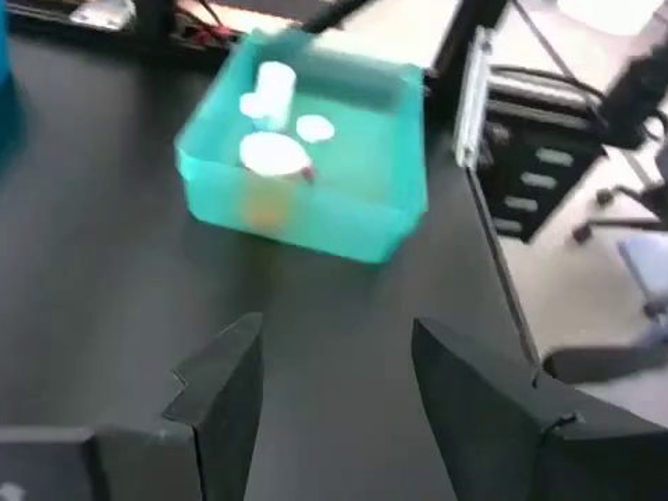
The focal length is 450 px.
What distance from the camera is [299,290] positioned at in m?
0.341

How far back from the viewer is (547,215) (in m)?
0.687

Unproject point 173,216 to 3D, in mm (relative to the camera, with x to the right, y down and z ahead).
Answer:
(-131, -28, 356)

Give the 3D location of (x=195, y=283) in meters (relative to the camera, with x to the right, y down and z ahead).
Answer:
(-0.101, 0.024, 0.321)

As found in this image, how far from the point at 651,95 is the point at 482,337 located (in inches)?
16.86

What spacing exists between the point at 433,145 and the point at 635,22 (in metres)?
4.363

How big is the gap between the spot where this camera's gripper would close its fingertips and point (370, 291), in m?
0.251

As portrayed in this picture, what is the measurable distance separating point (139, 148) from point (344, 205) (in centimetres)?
20.7

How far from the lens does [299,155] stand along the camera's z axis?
0.336m

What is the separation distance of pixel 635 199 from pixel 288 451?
2.129m

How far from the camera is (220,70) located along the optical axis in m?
0.514

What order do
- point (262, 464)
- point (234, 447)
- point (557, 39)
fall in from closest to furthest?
point (234, 447) < point (262, 464) < point (557, 39)

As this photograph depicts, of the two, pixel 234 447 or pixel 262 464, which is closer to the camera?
pixel 234 447

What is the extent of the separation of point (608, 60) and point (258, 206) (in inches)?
159.21

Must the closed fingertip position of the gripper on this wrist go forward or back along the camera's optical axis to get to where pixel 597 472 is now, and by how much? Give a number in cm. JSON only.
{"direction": "back", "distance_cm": 5.9}

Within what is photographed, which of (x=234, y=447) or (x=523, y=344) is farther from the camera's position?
(x=523, y=344)

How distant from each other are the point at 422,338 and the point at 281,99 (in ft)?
1.248

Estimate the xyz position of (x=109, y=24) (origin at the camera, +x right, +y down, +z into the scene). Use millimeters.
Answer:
(-255, -256, 490)

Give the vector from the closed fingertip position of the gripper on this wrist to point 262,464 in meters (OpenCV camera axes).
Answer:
(-0.043, 0.102, 0.144)

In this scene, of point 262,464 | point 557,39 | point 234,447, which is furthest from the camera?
point 557,39

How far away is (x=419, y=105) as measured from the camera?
0.440m

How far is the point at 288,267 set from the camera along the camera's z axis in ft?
1.156

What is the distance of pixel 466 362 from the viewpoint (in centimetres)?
8.0

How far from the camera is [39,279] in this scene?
290 millimetres

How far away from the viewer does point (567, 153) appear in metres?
0.612

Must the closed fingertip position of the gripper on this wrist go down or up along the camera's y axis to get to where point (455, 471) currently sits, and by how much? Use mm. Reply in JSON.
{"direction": "down", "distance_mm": 22}

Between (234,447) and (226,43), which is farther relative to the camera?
(226,43)
